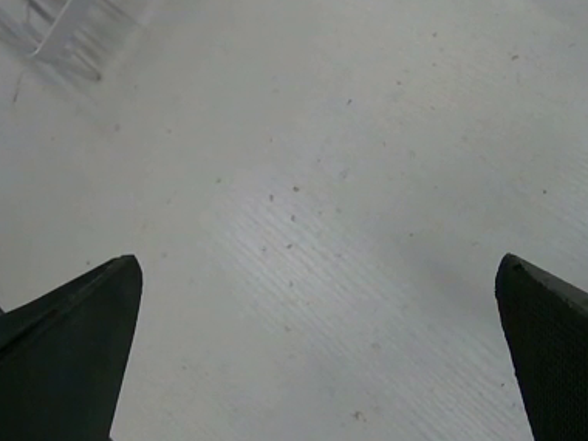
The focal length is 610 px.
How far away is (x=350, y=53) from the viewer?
1.087ft

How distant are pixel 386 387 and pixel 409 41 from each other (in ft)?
0.591

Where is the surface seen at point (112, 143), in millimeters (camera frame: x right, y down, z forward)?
(-117, -50, 394)

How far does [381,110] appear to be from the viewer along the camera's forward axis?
32.1 centimetres

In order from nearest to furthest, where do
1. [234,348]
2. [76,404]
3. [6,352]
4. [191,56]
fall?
[6,352], [76,404], [234,348], [191,56]

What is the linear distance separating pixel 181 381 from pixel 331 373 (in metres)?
0.092

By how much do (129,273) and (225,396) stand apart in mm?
219

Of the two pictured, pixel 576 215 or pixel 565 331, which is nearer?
pixel 565 331

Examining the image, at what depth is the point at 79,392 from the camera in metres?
0.115

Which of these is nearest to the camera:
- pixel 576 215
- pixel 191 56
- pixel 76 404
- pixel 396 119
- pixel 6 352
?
pixel 6 352

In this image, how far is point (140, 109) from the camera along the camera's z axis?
0.388 meters

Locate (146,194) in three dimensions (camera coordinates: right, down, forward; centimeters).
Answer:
(-9.1, -1.7, 37.9)

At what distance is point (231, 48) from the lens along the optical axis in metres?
0.364

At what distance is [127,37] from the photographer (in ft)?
1.304

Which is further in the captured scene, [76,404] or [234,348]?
[234,348]

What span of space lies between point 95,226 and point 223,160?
0.100m

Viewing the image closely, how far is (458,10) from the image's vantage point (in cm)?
30.8

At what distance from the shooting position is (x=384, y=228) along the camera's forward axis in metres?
0.315

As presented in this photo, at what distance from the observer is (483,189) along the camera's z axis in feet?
0.971

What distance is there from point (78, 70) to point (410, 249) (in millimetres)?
257

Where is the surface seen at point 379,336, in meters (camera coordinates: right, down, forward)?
(0.044, 0.058, 0.311)

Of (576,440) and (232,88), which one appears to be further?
(232,88)

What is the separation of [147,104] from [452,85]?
0.627ft
